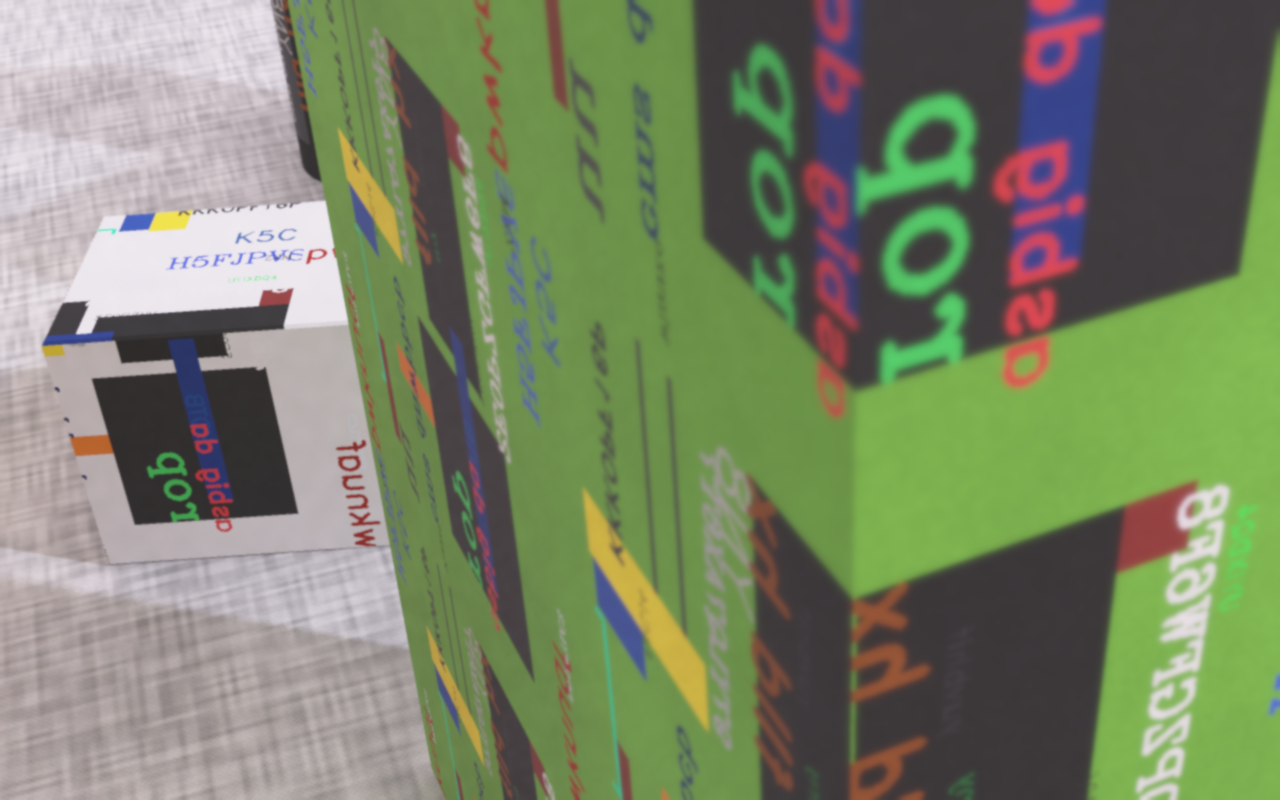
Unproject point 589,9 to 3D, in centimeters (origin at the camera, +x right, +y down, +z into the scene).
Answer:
(-0.4, -3.3, 14.4)

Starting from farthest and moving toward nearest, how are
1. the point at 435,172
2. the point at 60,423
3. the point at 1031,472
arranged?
the point at 60,423, the point at 435,172, the point at 1031,472

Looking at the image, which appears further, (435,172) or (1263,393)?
(435,172)

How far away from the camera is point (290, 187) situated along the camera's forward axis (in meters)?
0.643

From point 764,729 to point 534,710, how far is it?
10.5 centimetres

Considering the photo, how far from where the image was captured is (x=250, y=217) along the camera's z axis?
0.468m

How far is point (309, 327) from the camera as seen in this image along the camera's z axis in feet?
1.376

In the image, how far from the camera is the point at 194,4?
81.1 cm

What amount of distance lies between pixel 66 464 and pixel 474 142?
1.136ft

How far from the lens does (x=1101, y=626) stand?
0.140m

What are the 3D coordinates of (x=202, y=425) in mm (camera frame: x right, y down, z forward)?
(-113, 7, 435)

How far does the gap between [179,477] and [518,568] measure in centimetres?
23.2

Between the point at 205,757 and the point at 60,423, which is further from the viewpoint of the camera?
the point at 60,423

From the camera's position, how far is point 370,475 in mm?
446

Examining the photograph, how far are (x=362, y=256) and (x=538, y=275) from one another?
0.358 ft

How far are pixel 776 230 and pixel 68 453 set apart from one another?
0.427 m

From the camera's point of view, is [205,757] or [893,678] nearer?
[893,678]

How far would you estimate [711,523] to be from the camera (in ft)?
0.497

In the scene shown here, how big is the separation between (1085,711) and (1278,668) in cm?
2.2

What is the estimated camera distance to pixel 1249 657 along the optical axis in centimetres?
15.1

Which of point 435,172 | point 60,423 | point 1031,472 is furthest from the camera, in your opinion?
point 60,423

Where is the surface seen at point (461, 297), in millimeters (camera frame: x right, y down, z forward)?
(-24, -14, 223)

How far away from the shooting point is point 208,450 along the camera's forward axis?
1.442ft
